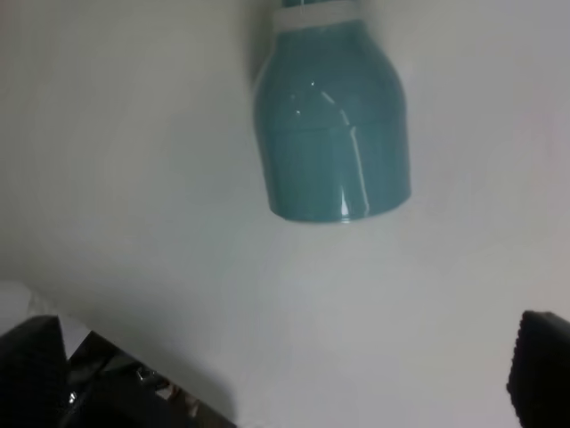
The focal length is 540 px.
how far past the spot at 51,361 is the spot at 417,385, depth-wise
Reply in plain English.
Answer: 228 mm.
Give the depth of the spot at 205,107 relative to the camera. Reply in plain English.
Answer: The camera is 281 mm from the spot at 205,107.
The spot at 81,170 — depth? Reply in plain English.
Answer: Estimated at 293 mm.
